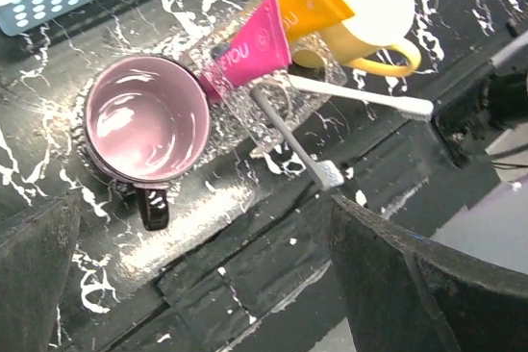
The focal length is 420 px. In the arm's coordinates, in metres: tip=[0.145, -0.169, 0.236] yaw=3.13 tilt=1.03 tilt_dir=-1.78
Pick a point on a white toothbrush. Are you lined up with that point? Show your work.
White toothbrush: pixel (414, 107)
Going straight down, the gripper lands at: (122, 204)
Gap right in the image ≈ 0.181 m
Gap up in the image ≈ 0.068 m
Image right, in the arm's axes = (cos(yaw), sin(yaw)) = (cos(3.13), sin(3.13)) = (-1.000, 0.012)
Image up, in the arm's axes = (-sin(yaw), cos(yaw)) = (-0.012, -1.000)
Move = gap right * image right + gap up * image up = 0.181 * (-1.000, 0.012) + 0.068 * (-0.012, -1.000) = (-0.182, -0.066) m
Target = tip + move = (0.145, -0.169) + (-0.182, -0.066) = (-0.037, -0.235) m
Length of the move = sqrt((-0.182)^2 + (-0.066)^2) = 0.194 m
Lined up (within 0.02 m)? 0.194 >= 0.02, so no
